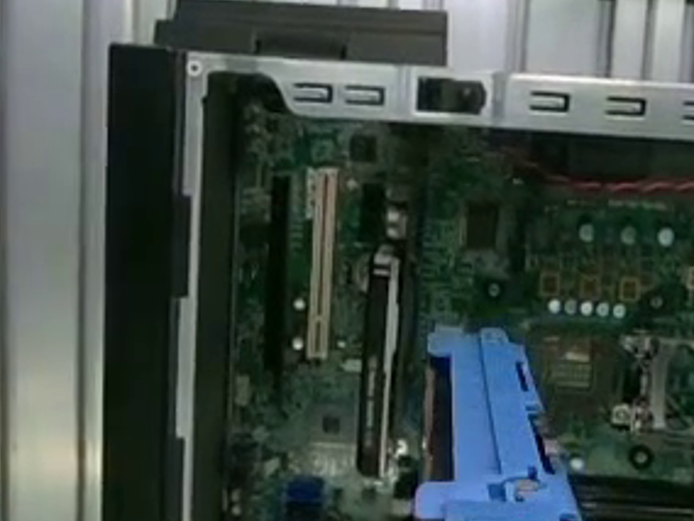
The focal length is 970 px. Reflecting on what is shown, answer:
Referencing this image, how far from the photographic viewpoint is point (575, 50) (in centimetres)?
44.1

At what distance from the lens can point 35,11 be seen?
46.8 cm

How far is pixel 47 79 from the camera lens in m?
0.472

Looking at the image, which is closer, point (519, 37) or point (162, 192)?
point (162, 192)

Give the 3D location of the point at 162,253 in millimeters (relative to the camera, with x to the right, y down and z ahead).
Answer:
(-55, -2, 297)

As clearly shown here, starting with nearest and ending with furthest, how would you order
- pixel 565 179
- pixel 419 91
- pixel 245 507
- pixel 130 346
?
pixel 419 91 → pixel 130 346 → pixel 565 179 → pixel 245 507

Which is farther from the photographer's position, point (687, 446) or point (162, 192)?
point (687, 446)

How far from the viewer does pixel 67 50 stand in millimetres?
469

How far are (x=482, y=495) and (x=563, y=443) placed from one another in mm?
299

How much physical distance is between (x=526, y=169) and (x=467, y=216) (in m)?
0.034

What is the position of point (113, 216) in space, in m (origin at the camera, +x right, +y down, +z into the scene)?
(-0.069, -0.013, 0.295)

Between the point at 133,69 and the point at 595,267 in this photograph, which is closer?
the point at 133,69

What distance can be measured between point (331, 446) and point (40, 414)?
149 mm

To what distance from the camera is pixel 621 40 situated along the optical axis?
43.8cm

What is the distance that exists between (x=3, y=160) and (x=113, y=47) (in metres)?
0.218

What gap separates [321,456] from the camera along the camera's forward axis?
462mm

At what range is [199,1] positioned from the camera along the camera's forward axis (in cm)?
31.9

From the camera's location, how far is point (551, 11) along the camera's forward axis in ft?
1.444

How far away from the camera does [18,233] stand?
1.590 feet

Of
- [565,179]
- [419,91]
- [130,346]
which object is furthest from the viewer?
[565,179]

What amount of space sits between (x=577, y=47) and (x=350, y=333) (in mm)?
169

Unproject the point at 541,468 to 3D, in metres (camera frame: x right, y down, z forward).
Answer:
(0.037, 0.039, 0.180)

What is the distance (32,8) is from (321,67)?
240 millimetres
